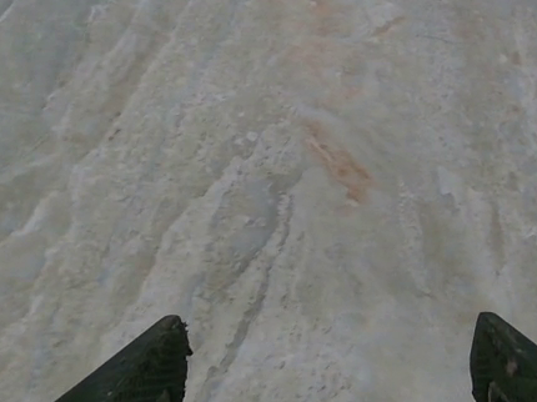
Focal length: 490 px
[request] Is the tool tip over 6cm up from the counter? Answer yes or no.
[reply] yes
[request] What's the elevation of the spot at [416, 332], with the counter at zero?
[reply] 0.0cm
